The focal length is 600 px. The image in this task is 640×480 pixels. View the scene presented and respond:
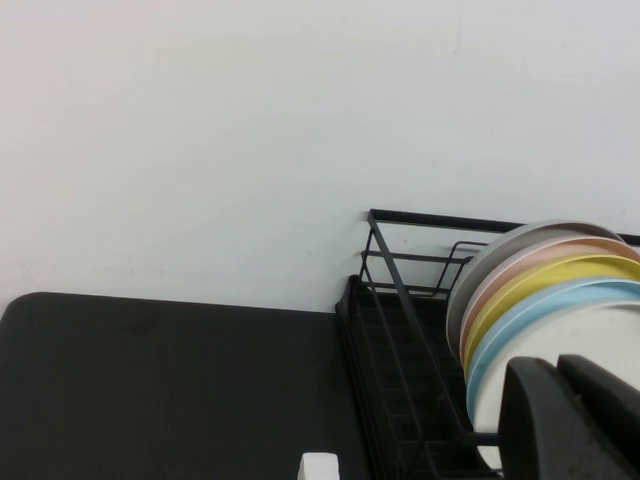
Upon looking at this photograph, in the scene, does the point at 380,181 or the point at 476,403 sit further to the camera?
the point at 380,181

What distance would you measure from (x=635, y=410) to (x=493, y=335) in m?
0.423

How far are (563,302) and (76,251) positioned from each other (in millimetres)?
476

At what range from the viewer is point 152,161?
0.593m

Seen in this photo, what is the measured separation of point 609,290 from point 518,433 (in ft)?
1.443

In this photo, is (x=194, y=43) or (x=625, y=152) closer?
(x=194, y=43)

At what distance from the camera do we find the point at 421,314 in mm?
711

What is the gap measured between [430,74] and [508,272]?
0.200m

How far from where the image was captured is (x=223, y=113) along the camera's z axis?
574mm

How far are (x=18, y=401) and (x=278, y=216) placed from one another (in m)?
0.297

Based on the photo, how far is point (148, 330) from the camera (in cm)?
62.3

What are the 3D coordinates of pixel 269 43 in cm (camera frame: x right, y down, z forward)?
(-4.2, -18.3, 54.3)

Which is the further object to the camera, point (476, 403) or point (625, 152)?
point (625, 152)

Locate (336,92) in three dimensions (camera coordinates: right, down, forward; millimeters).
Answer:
(19, -148, 574)

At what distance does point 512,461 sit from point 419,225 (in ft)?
1.895

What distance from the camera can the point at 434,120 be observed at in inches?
23.66

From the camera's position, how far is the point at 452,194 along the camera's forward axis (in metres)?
0.652

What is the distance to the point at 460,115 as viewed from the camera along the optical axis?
601 millimetres

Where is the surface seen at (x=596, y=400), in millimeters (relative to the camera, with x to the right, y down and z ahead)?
(43, 23, 93)

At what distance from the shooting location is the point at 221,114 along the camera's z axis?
574 mm

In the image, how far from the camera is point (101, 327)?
24.16 inches
